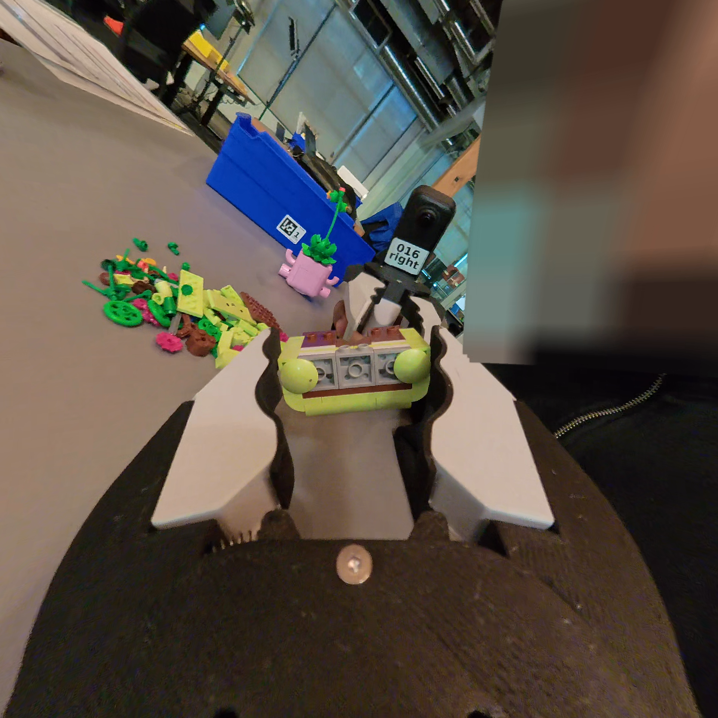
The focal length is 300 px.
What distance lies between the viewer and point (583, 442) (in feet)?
0.756

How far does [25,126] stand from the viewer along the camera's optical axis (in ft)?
0.756

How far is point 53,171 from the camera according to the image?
8.65 inches

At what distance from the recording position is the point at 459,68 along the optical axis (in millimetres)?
3861

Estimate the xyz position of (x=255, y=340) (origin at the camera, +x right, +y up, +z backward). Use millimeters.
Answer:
(-41, 7, -119)

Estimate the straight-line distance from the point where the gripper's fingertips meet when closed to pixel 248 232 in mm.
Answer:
375

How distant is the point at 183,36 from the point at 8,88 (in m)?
2.306

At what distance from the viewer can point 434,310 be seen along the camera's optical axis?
0.857 ft

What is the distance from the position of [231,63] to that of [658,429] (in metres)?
7.135

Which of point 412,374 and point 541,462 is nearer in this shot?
point 541,462

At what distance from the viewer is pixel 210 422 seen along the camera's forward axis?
82mm

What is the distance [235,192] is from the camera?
0.458 meters

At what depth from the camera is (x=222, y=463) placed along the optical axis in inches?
2.80

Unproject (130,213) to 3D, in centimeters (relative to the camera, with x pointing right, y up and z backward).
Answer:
(-19.3, 12.3, -25.5)

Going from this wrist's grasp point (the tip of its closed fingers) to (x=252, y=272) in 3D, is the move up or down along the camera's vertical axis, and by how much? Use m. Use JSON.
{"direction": "up", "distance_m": 0.088}

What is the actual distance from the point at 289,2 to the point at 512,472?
7332 millimetres

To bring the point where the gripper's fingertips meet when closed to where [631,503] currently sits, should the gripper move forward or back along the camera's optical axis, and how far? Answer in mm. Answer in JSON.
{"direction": "forward", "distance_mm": 35}

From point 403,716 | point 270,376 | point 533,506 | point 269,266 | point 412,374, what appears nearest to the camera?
point 403,716

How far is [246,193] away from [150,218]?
0.227 m

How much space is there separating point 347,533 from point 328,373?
125 mm

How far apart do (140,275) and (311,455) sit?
0.567 feet

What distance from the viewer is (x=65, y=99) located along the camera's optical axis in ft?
0.997

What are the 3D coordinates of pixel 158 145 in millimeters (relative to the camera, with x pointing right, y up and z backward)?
(-272, 290, -409)

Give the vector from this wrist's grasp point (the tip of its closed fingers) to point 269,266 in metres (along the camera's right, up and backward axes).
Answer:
(-0.122, 0.111, -0.258)

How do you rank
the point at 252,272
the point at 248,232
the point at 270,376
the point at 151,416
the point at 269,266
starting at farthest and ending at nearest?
the point at 248,232 → the point at 269,266 → the point at 252,272 → the point at 151,416 → the point at 270,376

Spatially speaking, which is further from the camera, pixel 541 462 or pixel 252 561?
pixel 541 462

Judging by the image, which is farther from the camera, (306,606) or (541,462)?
(541,462)
